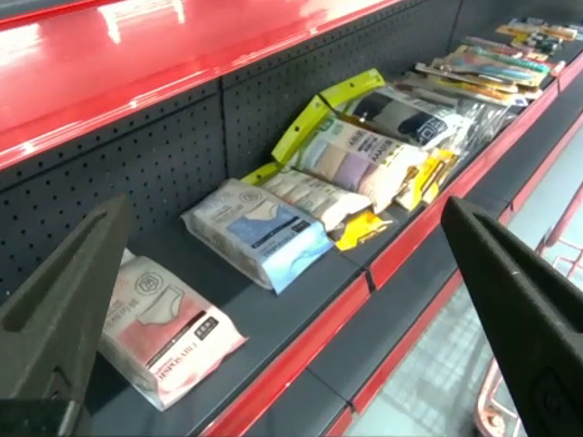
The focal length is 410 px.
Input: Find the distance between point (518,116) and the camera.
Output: 37.0 inches
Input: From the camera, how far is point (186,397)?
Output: 17.7 inches
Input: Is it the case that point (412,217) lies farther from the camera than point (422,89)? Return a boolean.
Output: false
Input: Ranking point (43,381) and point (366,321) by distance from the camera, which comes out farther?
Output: point (366,321)
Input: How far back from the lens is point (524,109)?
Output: 39.4 inches
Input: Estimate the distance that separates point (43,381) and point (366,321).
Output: 38.6 inches
